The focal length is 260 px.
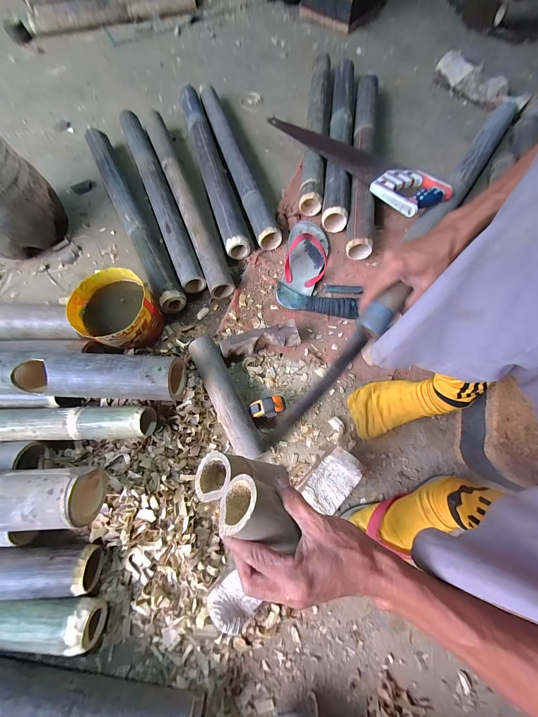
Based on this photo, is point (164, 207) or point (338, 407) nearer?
point (338, 407)

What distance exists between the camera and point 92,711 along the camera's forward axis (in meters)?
0.32

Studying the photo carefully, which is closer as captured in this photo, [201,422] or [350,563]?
[350,563]

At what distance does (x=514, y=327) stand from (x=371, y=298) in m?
0.17

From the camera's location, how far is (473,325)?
245 millimetres

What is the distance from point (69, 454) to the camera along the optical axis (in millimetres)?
471

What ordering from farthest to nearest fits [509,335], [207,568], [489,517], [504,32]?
[504,32] → [207,568] → [489,517] → [509,335]

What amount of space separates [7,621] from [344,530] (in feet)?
1.63

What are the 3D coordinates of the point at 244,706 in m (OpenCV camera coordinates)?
(-0.036, 0.504, 0.372)

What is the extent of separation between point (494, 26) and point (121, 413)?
1.49m

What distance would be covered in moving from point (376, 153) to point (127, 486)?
3.023 ft

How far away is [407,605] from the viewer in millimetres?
208

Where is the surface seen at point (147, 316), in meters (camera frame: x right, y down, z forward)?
(-0.239, -0.083, 0.503)

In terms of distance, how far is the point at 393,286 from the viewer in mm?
335

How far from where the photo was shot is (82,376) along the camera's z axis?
1.343 ft

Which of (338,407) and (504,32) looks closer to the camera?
(338,407)

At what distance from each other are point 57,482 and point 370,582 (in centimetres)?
39.3

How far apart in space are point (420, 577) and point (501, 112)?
101.0 cm

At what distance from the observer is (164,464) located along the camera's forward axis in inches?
18.33

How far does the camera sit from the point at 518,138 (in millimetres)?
620

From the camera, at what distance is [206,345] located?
50.5 cm

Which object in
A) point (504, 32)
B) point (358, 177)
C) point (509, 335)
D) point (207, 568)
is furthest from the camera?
point (504, 32)

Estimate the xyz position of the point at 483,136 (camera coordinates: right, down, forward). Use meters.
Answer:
(0.515, -0.532, 0.615)
